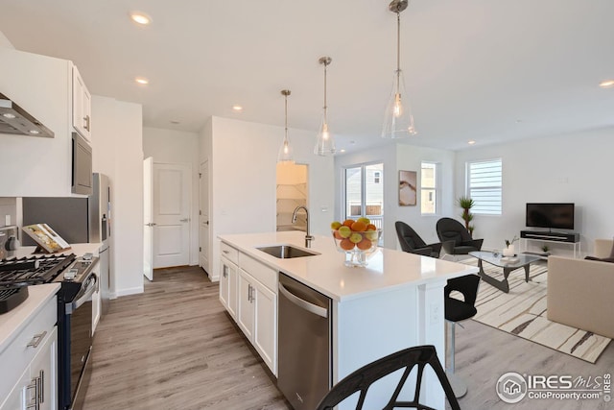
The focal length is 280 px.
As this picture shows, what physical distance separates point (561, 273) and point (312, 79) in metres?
3.30

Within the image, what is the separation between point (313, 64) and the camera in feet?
9.30

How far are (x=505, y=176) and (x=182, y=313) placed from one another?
7.30 metres

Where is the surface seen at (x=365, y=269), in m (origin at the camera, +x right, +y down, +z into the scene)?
(0.35, 0.39, 1.71)

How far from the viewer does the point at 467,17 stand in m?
2.12

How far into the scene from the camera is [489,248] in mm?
6957

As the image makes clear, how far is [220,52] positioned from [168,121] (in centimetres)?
269

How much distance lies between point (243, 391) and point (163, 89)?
3408mm

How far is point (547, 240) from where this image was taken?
572 cm

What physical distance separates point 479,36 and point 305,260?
7.74 ft

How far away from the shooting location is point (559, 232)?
18.6 feet

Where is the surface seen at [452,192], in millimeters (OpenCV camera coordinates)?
(3972, -341, 7656)

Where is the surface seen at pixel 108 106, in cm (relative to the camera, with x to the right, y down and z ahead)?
(-267, -133, 378)

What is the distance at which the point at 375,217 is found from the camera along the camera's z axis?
313 inches

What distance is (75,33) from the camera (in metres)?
2.31

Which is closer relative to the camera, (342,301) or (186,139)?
(342,301)

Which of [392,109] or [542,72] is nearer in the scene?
[392,109]

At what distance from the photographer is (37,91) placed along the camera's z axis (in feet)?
5.73

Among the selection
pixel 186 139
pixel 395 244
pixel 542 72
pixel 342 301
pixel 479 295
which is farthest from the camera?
pixel 395 244

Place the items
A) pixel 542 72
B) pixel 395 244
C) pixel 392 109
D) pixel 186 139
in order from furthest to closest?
pixel 395 244 > pixel 186 139 > pixel 542 72 > pixel 392 109

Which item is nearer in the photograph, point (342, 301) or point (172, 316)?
point (342, 301)

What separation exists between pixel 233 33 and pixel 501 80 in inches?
117

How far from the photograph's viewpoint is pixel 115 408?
1763mm
